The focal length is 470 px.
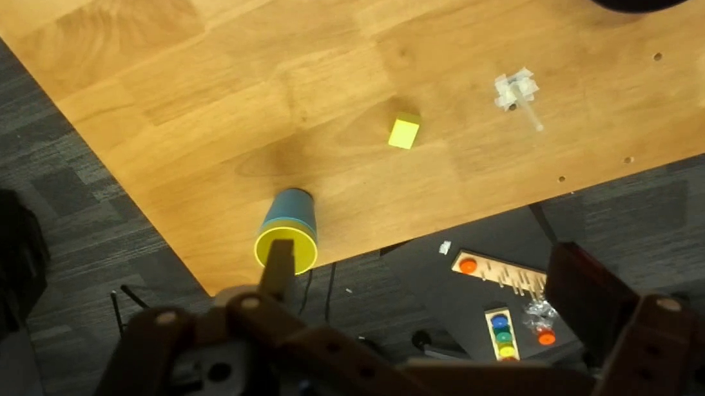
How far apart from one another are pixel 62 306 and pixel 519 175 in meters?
1.97

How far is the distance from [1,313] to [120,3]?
1454 mm

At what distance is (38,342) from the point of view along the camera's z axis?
2.05 meters

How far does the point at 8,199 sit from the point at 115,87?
1.36 meters

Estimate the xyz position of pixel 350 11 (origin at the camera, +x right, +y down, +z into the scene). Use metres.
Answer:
(-0.003, -0.204, 0.519)

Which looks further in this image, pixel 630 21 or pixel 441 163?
pixel 441 163

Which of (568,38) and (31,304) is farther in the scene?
(31,304)

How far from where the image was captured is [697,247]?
1651mm

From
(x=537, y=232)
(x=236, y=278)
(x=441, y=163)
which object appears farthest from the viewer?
(x=537, y=232)

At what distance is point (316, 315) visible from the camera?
1.85 meters

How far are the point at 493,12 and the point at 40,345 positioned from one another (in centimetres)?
235.2

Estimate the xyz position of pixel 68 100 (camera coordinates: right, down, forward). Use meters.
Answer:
(-0.356, -0.123, 0.577)

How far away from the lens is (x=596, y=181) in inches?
25.17

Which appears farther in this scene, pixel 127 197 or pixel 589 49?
pixel 127 197

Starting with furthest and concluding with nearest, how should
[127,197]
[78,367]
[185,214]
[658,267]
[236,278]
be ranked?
[78,367]
[658,267]
[127,197]
[236,278]
[185,214]

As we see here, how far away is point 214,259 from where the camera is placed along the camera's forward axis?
73.0 cm

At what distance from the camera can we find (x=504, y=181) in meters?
0.64

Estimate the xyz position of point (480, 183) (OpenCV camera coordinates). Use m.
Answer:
(0.172, -0.019, 0.646)

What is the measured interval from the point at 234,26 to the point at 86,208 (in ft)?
4.49

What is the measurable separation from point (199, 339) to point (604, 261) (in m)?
1.83

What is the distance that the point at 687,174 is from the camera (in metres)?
1.49

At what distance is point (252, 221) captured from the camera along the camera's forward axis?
68.7 centimetres

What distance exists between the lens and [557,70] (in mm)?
556
